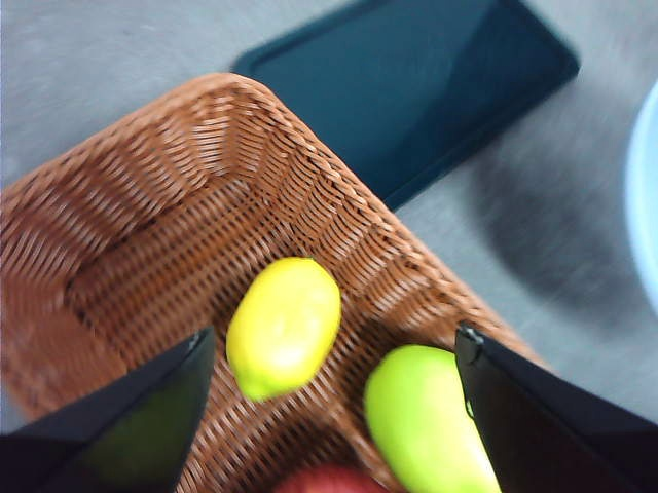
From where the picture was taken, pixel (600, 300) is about 13.4 inches away.
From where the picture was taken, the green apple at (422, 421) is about 8.6 inches away.
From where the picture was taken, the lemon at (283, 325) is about 9.3 inches away.
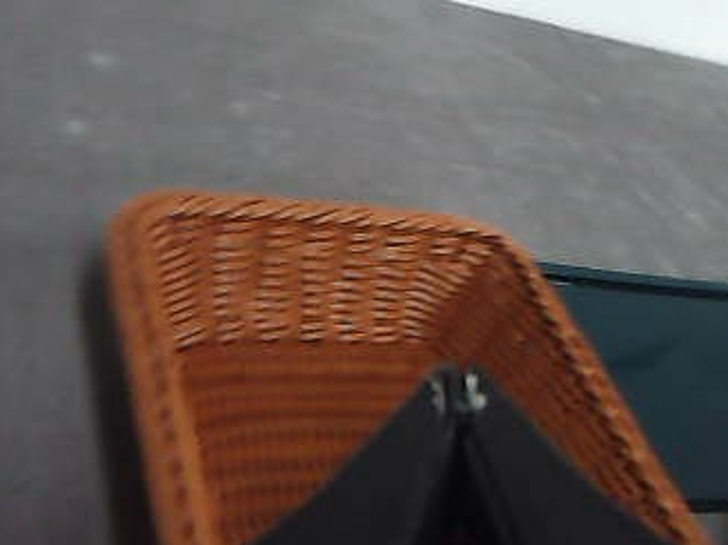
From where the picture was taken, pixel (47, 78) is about 22.2 inches away.
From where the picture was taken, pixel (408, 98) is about 27.4 inches away.
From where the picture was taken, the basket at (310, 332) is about 18.1 inches away.
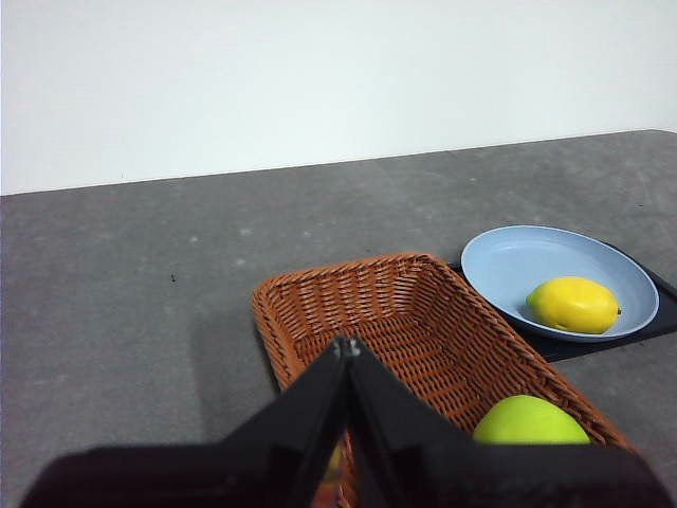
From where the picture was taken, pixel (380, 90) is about 32.3 inches away.
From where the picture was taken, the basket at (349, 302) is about 18.7 inches away.
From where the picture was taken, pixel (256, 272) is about 22.3 inches away.
